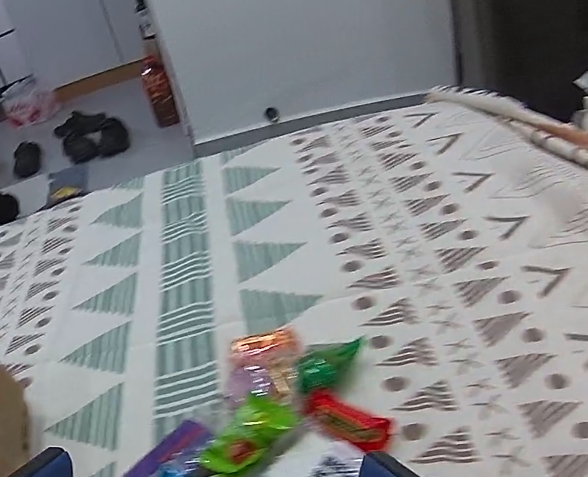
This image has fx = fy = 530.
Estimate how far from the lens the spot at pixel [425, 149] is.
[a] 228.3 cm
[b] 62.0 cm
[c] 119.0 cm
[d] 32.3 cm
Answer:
b
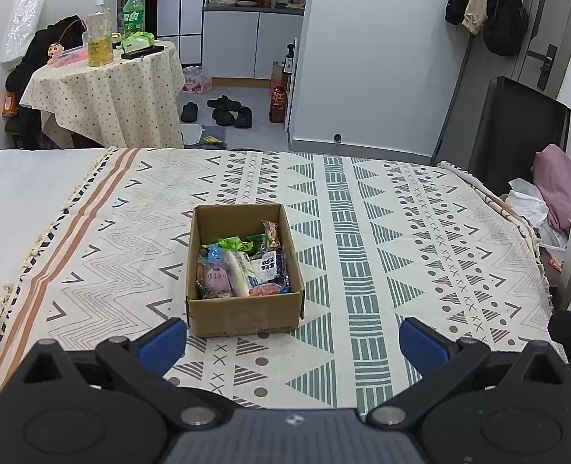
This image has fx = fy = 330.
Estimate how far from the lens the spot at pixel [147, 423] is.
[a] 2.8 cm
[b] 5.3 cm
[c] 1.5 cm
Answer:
b
